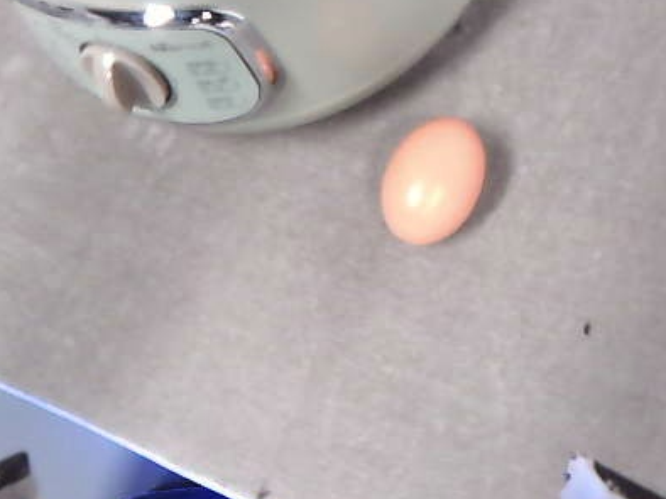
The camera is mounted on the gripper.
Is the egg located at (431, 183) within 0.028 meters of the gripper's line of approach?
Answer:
Nope
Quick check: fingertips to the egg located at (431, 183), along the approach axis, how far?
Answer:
About 21.4 centimeters
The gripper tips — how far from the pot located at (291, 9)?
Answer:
About 21.5 centimeters
